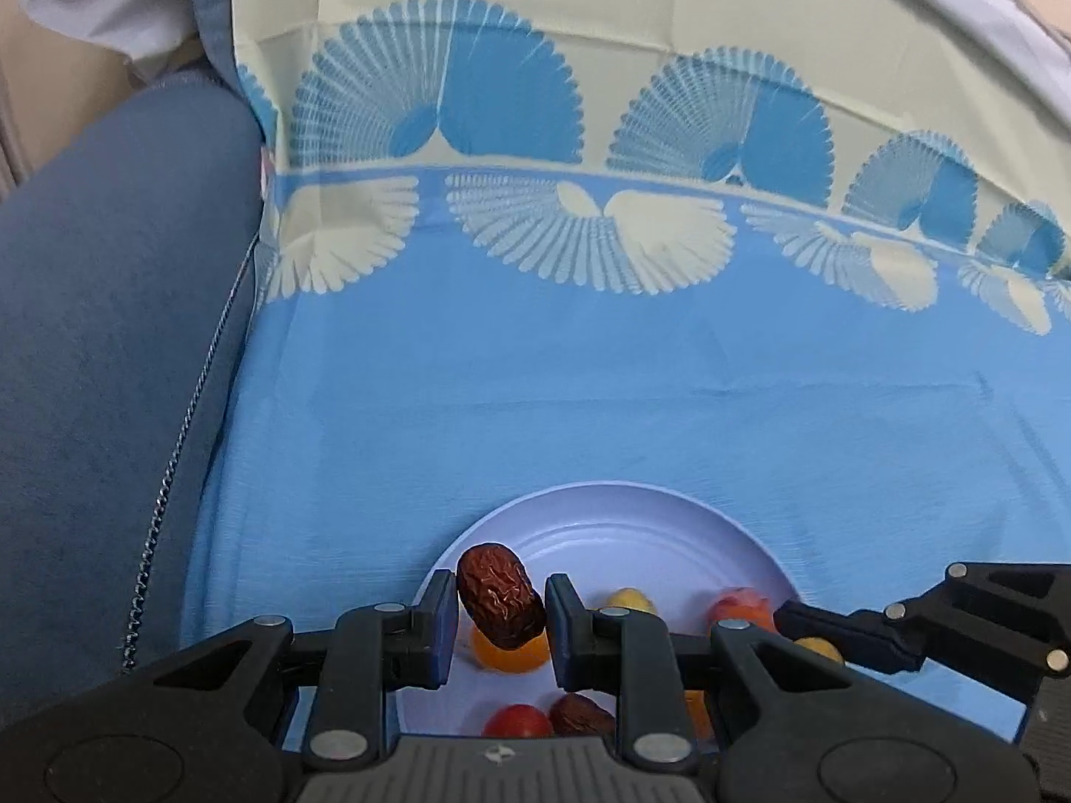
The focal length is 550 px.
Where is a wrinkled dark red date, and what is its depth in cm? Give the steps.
Position in the image: (502, 603)
Edge pixels: (467, 612), (528, 579)
Size in pixels = √((528 - 467)² + (612 - 579)²) = 69 px
Real size ≈ 1.8 cm
Distance from the camera = focal length · real size / size in pixels = 550 · 1.8 / 69 = 14.3 cm
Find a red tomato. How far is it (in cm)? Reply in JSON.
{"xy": [514, 720], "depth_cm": 19.7}
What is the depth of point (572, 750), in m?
0.060
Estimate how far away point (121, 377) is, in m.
0.210
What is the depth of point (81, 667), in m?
0.150
